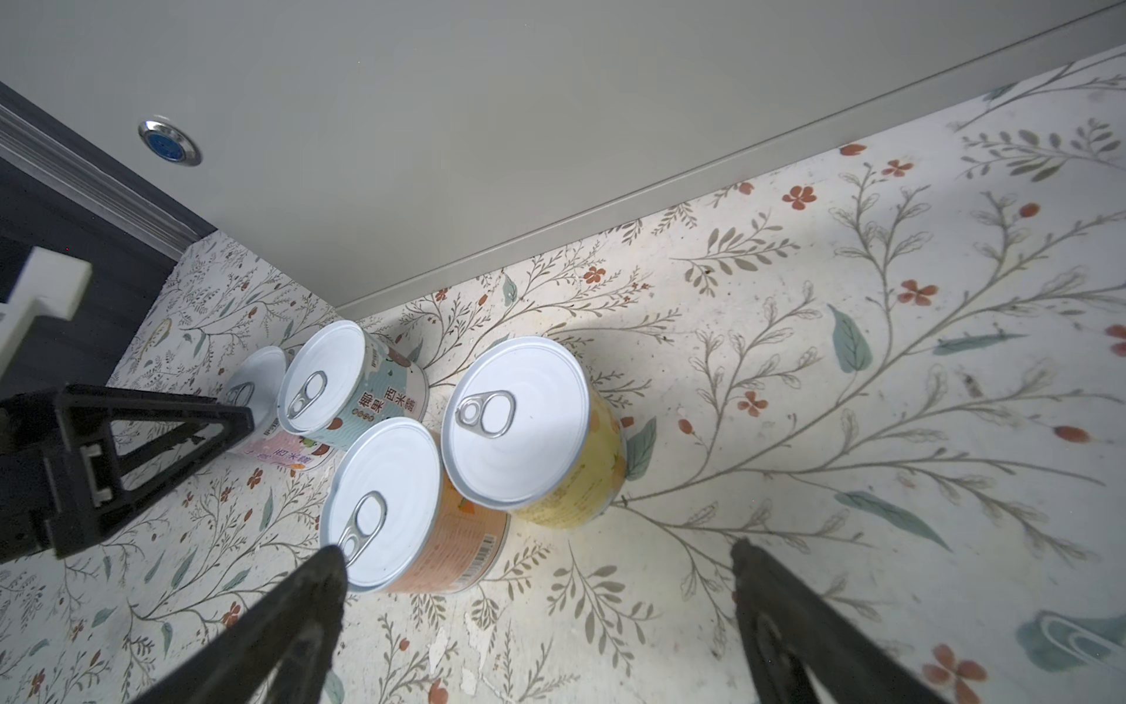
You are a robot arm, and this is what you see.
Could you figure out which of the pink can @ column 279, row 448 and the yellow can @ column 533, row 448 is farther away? The pink can
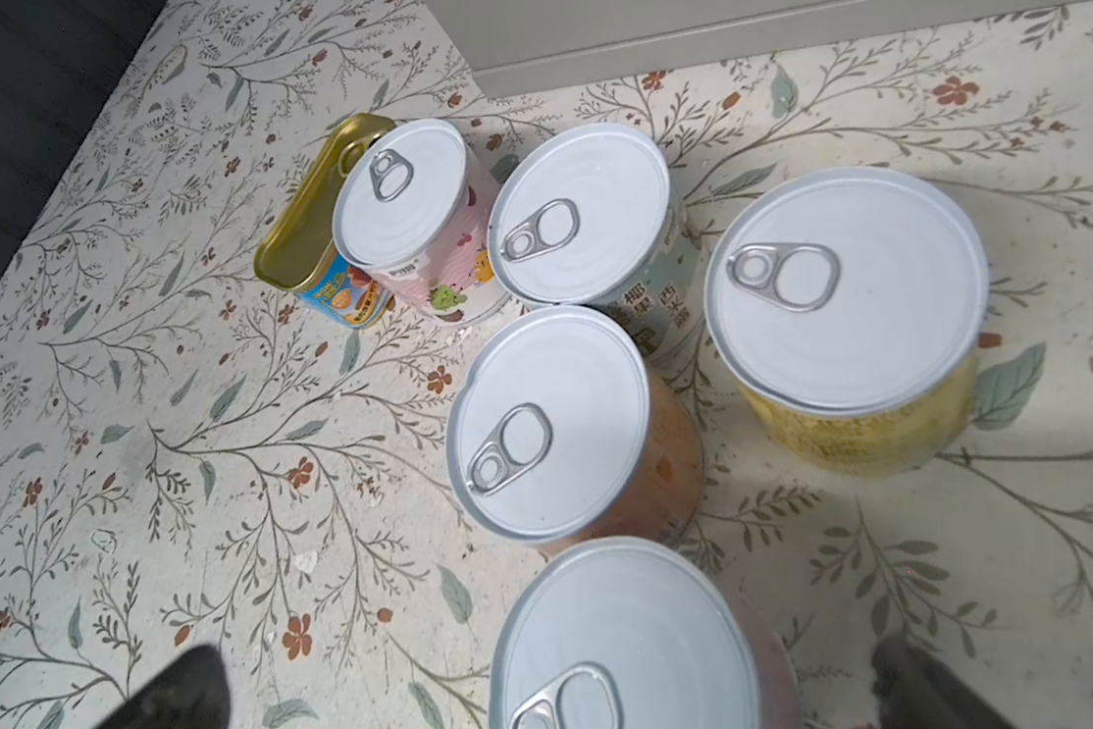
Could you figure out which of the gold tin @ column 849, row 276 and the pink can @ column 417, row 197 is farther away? The pink can
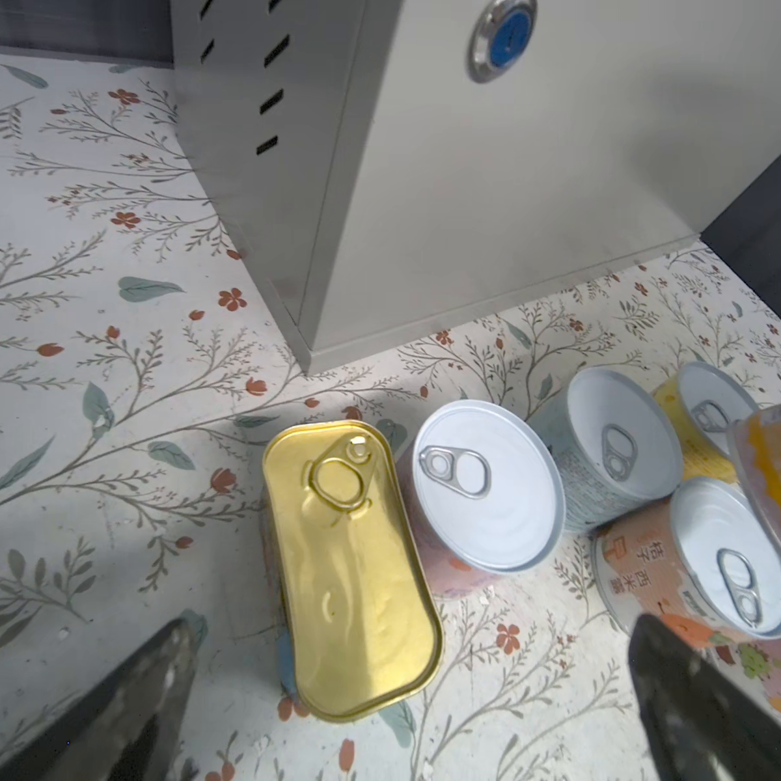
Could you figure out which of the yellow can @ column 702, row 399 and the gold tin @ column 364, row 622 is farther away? The yellow can
